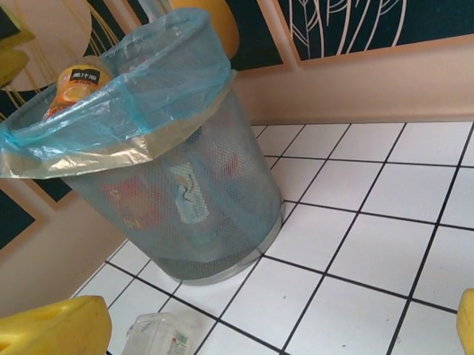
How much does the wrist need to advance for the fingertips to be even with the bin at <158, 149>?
Close to 9 in.
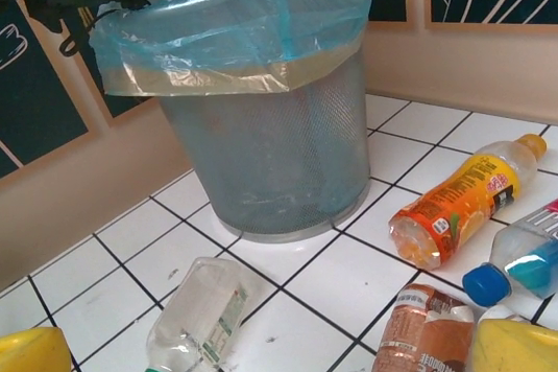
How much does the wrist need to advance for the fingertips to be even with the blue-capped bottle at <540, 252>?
Close to 8 in.
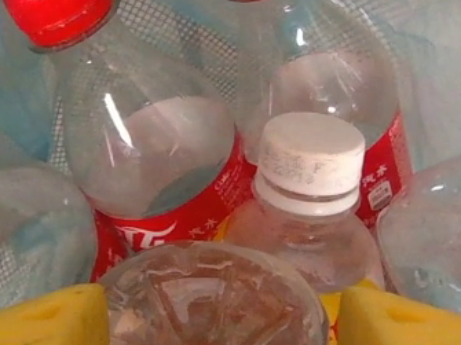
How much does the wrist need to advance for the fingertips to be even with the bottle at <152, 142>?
Close to 4 in.
